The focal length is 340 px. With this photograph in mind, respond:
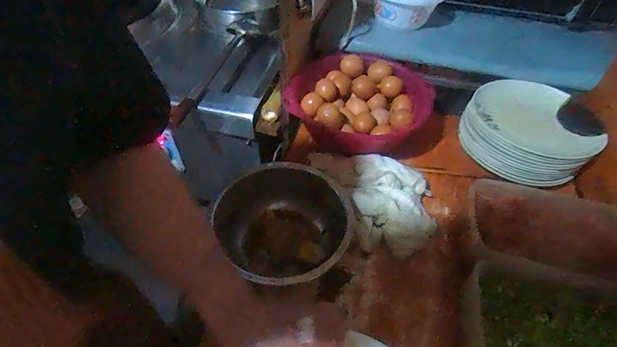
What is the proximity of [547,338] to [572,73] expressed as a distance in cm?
57.7

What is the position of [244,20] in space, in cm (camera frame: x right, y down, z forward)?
(-18.6, -44.4, 98.4)

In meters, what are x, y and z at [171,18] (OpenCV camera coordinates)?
(-0.460, -0.520, 1.141)

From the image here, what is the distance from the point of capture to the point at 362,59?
726 millimetres

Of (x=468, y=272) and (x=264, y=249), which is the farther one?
(x=264, y=249)

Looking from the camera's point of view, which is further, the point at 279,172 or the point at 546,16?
the point at 546,16

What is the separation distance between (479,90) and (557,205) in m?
0.296

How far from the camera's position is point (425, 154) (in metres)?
0.706

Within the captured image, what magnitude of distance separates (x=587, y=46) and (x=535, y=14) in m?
0.145

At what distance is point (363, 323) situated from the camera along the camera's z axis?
47.2 centimetres

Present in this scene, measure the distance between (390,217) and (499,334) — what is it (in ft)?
0.702

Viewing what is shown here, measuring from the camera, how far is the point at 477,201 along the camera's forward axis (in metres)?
0.585

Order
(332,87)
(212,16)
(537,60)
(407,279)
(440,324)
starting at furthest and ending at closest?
1. (212,16)
2. (537,60)
3. (332,87)
4. (407,279)
5. (440,324)

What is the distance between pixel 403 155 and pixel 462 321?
325 millimetres

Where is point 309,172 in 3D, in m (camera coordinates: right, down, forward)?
(0.002, -0.001, 0.559)

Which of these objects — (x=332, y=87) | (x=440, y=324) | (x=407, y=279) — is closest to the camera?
(x=440, y=324)

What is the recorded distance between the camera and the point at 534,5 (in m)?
0.765

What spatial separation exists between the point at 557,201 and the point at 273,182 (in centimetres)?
44.8

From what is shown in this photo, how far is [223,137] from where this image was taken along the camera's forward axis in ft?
2.783

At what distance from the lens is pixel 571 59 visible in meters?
0.718

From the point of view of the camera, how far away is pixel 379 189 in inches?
23.23

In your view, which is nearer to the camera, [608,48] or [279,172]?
[279,172]

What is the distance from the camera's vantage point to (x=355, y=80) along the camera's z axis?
717mm
